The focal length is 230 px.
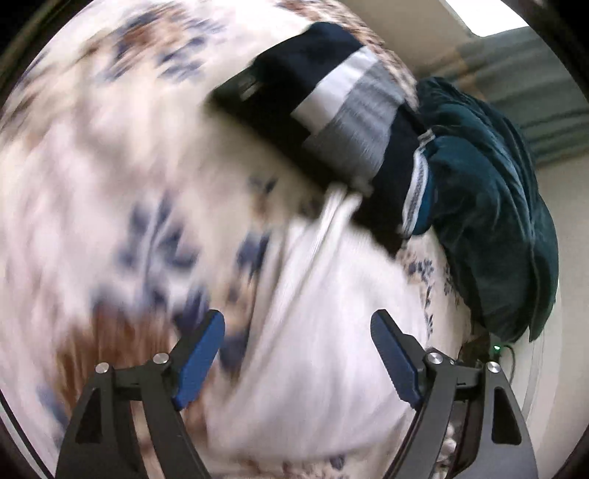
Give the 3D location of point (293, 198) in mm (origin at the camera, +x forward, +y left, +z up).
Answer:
(223, 1, 50)

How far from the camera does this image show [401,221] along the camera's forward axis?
0.263 metres

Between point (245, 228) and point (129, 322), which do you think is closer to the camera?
point (129, 322)

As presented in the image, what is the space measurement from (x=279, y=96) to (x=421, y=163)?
236 millimetres

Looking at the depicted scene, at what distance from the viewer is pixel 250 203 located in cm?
19.2

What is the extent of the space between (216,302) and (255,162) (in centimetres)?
13.0

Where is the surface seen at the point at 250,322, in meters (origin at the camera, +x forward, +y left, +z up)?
(0.174, 0.036, -0.059)

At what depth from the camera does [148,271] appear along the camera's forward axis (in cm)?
13.2

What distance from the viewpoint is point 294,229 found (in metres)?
0.210

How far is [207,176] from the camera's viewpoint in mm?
170

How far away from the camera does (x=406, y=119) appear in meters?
0.280

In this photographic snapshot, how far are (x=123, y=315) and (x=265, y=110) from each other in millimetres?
219

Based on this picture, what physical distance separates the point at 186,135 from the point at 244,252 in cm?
11.5

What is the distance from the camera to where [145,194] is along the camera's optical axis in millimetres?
137

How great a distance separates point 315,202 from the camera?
0.787ft

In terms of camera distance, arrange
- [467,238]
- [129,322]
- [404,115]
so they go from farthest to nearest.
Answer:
[467,238]
[404,115]
[129,322]

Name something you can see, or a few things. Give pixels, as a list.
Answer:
- flowered bedspread [92, 166]
- white ribbed garment [317, 332]

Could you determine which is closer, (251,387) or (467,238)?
(251,387)
